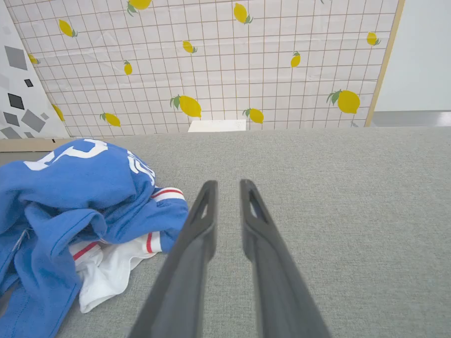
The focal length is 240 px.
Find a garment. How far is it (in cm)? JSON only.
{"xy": [66, 213], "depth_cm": 19.8}
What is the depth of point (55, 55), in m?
0.86
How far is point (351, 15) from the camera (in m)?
0.72
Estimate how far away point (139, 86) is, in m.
0.91
